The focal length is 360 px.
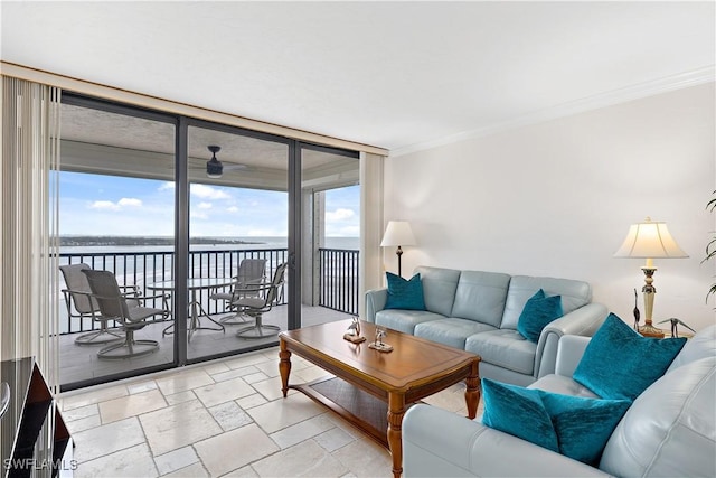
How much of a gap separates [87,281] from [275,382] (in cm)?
192

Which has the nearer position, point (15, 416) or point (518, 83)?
point (15, 416)

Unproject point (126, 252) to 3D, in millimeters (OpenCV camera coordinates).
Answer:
(-2320, 135, 3641)

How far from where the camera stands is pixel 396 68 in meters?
2.60

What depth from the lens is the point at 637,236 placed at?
2582mm

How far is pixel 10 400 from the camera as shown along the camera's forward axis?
1586mm

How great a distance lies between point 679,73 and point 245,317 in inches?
177

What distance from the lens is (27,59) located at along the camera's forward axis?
2.46m

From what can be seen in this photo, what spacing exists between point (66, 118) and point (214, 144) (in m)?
1.20

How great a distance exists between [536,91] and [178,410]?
375 cm

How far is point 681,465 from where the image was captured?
837 mm

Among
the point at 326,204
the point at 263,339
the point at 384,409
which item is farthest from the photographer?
the point at 326,204

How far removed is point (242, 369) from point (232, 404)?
0.72 metres

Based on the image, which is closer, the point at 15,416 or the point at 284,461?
the point at 15,416

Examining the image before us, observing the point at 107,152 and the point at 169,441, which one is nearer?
the point at 169,441

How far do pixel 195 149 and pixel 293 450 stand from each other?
2.85 meters

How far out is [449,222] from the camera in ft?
14.3

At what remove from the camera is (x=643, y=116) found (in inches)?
115

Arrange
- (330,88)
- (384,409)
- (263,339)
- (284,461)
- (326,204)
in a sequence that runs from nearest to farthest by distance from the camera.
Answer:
(284,461) → (384,409) → (330,88) → (263,339) → (326,204)

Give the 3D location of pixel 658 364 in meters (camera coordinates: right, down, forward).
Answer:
(1.30, 0.54, 1.56)

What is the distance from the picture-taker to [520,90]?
2975 mm

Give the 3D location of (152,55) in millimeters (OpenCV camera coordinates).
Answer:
(-1354, -1210, 2391)

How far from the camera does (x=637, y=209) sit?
2953mm
